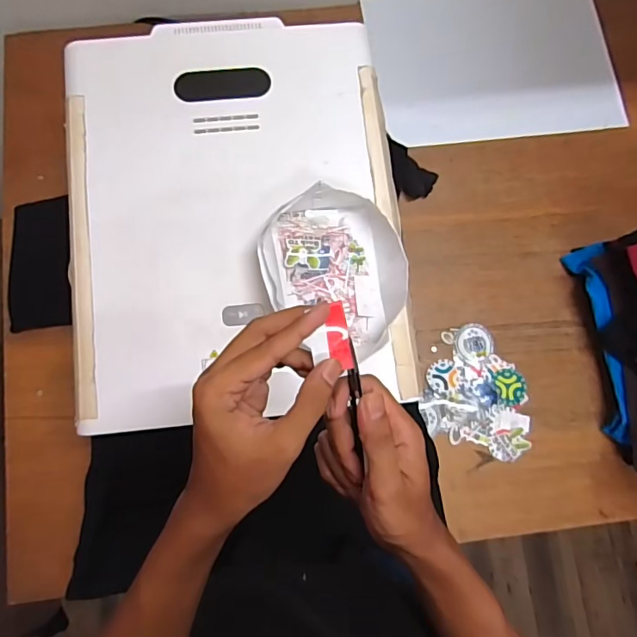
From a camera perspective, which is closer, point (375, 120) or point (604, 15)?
point (375, 120)

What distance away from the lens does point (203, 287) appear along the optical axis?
0.579 meters

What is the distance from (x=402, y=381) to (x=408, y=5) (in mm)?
742

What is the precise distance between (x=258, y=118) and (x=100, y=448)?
1.594ft

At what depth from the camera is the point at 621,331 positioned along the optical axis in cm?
73.4

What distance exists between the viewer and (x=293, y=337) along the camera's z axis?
304 mm

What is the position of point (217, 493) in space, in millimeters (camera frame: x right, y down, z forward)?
(-64, 110, 299)

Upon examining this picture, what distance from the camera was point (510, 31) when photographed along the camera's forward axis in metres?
0.947

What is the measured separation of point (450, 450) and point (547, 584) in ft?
3.406

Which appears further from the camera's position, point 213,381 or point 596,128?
point 596,128

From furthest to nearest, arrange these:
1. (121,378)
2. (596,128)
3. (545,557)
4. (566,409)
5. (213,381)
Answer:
(545,557) → (596,128) → (566,409) → (121,378) → (213,381)

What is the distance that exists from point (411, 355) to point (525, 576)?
1.228 m

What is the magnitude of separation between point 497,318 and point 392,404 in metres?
0.489

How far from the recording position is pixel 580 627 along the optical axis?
1.468 metres

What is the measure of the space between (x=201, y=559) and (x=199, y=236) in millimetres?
385

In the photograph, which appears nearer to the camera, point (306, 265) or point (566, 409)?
point (306, 265)

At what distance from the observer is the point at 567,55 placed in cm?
92.6

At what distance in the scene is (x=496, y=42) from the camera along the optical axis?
0.953 metres

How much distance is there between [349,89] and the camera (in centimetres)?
63.1

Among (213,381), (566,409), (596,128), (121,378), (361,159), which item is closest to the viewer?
(213,381)

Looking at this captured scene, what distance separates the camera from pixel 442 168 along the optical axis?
0.819 m

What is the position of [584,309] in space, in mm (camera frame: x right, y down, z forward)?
(403, -14, 784)

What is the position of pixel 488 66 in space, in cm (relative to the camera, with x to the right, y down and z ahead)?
(32.0, -48.1, 96.5)
